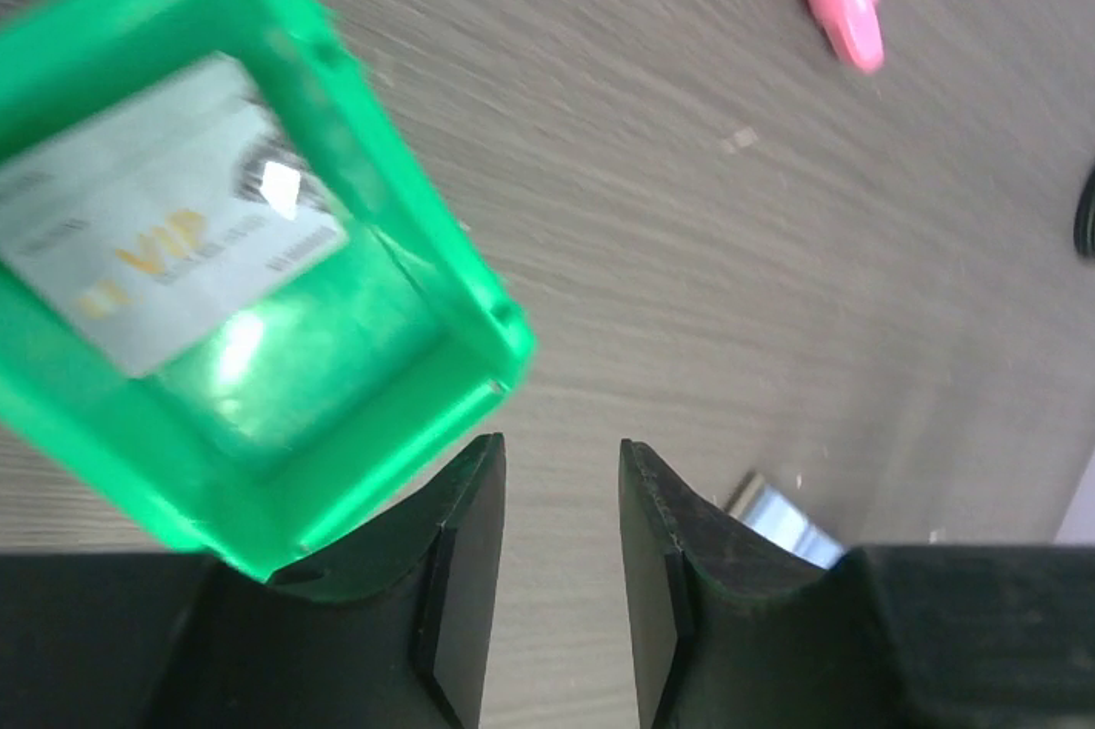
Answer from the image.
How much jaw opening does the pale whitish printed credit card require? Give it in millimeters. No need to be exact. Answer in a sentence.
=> It's about 86 mm across.
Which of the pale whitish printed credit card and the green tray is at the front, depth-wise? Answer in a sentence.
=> The pale whitish printed credit card is closer to the camera.
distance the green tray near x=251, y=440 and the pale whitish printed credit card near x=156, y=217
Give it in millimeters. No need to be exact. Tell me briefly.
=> Roughly 93 mm in a straight line.
